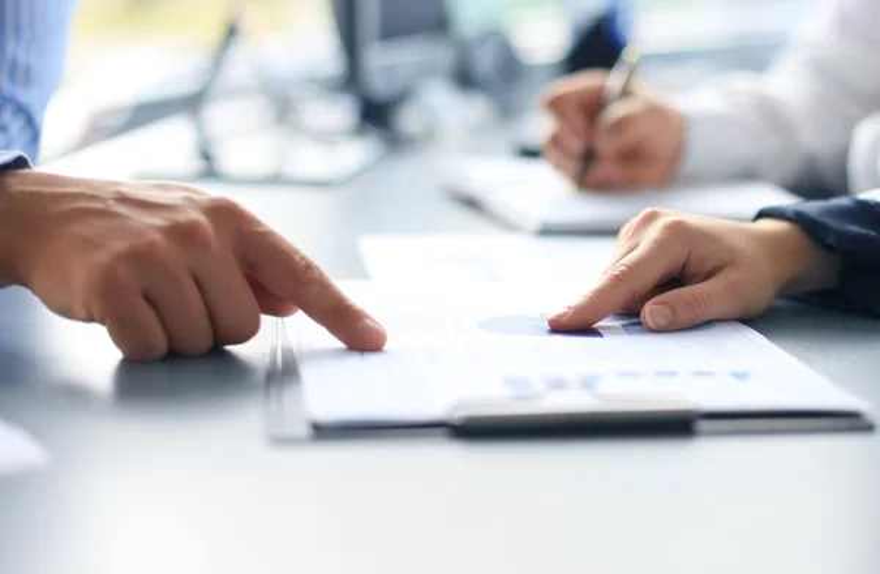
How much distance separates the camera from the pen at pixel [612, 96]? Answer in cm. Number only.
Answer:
116.9
